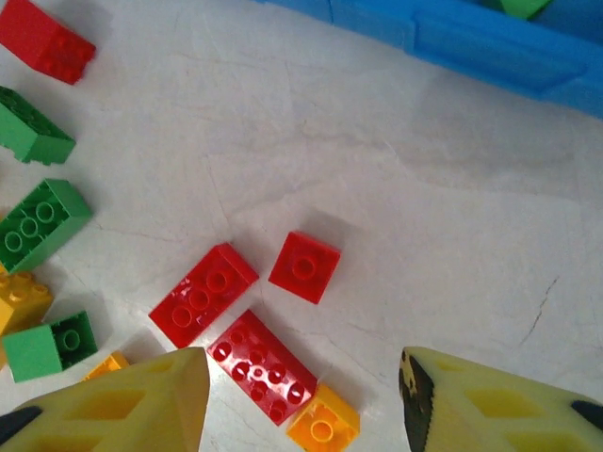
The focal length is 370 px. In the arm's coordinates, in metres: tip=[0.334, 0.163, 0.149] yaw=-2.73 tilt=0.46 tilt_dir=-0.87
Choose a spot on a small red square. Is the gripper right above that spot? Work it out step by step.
Small red square: pixel (304, 266)
Going straight down, the gripper lands at: (333, 279)
Offset right in the image: about -0.015 m
Offset up in the image: about 0.011 m
Image right, in the arm's axes = (cos(yaw), sin(yaw)) = (cos(-2.73), sin(-2.73)) = (-0.916, -0.400)
Image up, in the arm's axes = (-sin(yaw), cos(yaw)) = (0.400, -0.916)
Move = offset right * image right + offset up * image up = -0.015 * (-0.916, -0.400) + 0.011 * (0.400, -0.916) = (0.018, -0.004) m
New position = tip + move = (0.334, 0.163) + (0.018, -0.004) = (0.352, 0.159) m
Distance to move = sqrt(0.018^2 + (-0.004)^2) = 0.018 m
Lined up (within 0.02 m)? 0.018 < 0.02, so yes
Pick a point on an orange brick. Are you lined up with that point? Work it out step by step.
Orange brick: pixel (324, 424)
Going straight down, the gripper lands at: (333, 279)
Offset right in the image: about -0.005 m
Offset up in the image: about -0.082 m
Image right, in the arm's axes = (cos(yaw), sin(yaw)) = (cos(-2.73), sin(-2.73)) = (-0.916, -0.400)
Image up, in the arm's axes = (-sin(yaw), cos(yaw)) = (0.400, -0.916)
Move = offset right * image right + offset up * image up = -0.005 * (-0.916, -0.400) + (-0.082) * (0.400, -0.916) = (-0.028, 0.077) m
New position = tip + move = (0.334, 0.163) + (-0.028, 0.077) = (0.306, 0.240) m
Distance to move = sqrt((-0.028)^2 + 0.077^2) = 0.082 m
Lined up (within 0.02 m)? 0.082 >= 0.02, so no
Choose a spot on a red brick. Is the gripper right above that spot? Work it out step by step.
Red brick: pixel (262, 367)
Going straight down, the gripper lands at: (333, 279)
Offset right in the image: about -0.042 m
Offset up in the image: about -0.051 m
Image right, in the arm's axes = (cos(yaw), sin(yaw)) = (cos(-2.73), sin(-2.73)) = (-0.916, -0.400)
Image up, in the arm's axes = (-sin(yaw), cos(yaw)) = (0.400, -0.916)
Move = offset right * image right + offset up * image up = -0.042 * (-0.916, -0.400) + (-0.051) * (0.400, -0.916) = (0.018, 0.064) m
New position = tip + move = (0.334, 0.163) + (0.018, 0.064) = (0.352, 0.227) m
Distance to move = sqrt(0.018^2 + 0.064^2) = 0.066 m
Lined up (within 0.02 m)? 0.066 >= 0.02, so no
